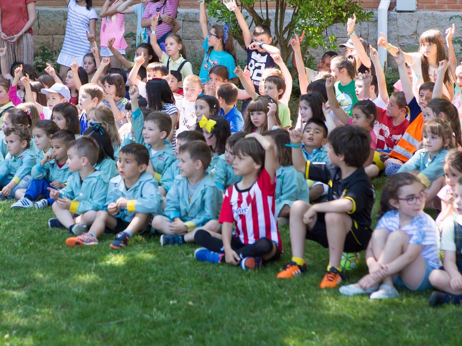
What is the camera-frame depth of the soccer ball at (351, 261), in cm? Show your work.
Edge pixels: (340, 262), (359, 262)
True size across the line of sight: about 13.0 cm
Size in the image = 359 - 340 = 19 px
Focal length: about 680 px
Distance from the camera = focal length * true size / size in the image = 680 * 13.0 / 19 = 465.3 cm
